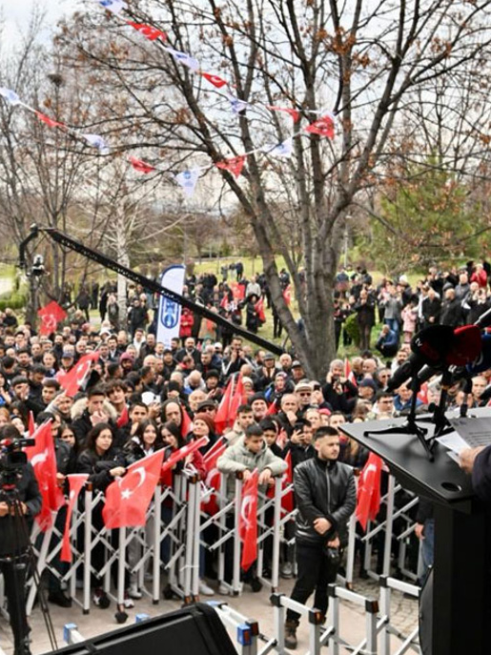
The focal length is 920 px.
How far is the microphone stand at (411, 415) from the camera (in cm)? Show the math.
Edges: (427, 380), (427, 454)
Physical span across the line of sight ≈ 24.9 cm
Apparent span = 454 − 380 = 74 px
Depth = focal length × physical span / apparent span = 920 × 24.9 / 74 = 309.6 cm
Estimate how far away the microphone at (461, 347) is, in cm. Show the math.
Edges: (463, 325), (463, 365)
Physical span across the line of sight ≈ 12.7 cm
Apparent span = 365 − 325 = 40 px
Depth = focal length × physical span / apparent span = 920 × 12.7 / 40 = 292.1 cm
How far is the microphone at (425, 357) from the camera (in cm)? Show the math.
Edges: (431, 324), (393, 391)
Physical span across the line of sight ≈ 24.5 cm
Apparent span = √((431 − 393)² + (391 − 324)²) = 77 px
Depth = focal length × physical span / apparent span = 920 × 24.5 / 77 = 292.7 cm
